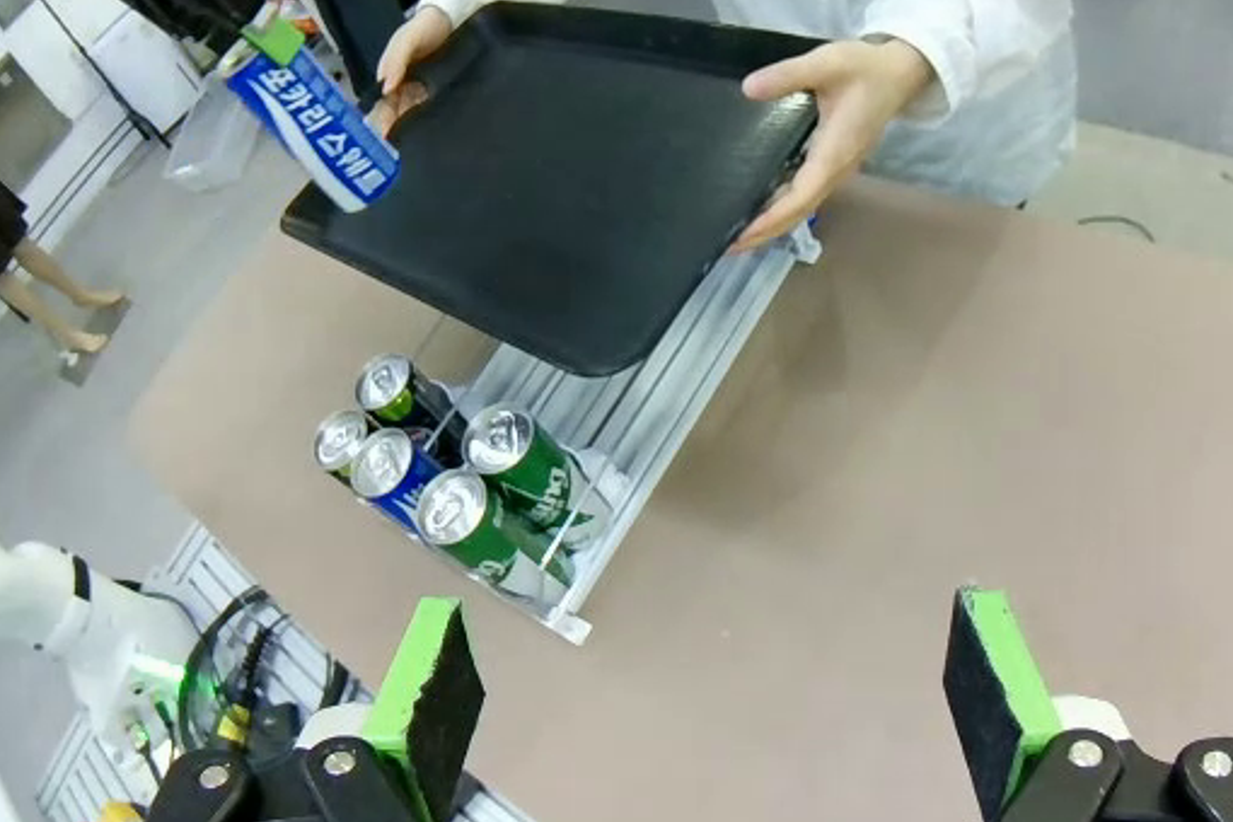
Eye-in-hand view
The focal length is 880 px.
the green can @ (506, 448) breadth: 4.9 centimetres.
